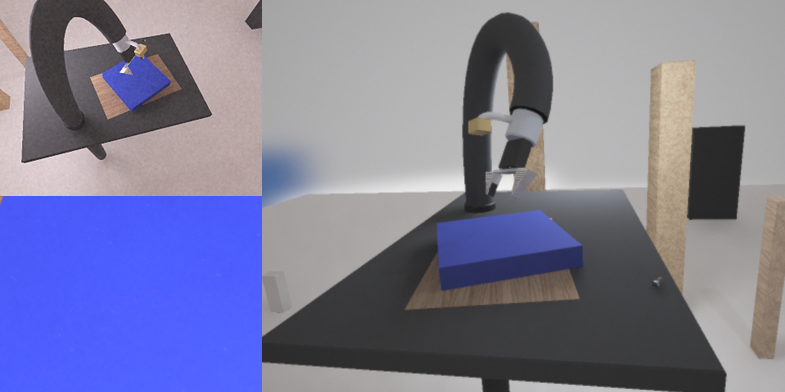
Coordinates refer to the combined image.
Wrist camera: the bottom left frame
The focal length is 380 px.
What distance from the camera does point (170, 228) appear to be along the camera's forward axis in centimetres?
19.0

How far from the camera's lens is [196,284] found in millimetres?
185

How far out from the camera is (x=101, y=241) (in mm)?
196

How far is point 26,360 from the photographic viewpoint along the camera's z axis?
197 millimetres

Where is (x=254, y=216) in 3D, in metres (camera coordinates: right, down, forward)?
(0.061, -0.039, 0.183)

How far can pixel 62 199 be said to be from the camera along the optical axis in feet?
0.664

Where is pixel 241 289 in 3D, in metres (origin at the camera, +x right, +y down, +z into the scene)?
(0.053, -0.002, 0.181)

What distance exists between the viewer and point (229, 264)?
0.600 feet

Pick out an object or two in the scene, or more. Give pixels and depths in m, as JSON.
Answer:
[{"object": "box", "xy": [179, 302], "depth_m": 0.186}]

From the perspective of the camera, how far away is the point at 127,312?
0.623 feet

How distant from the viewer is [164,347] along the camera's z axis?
185mm
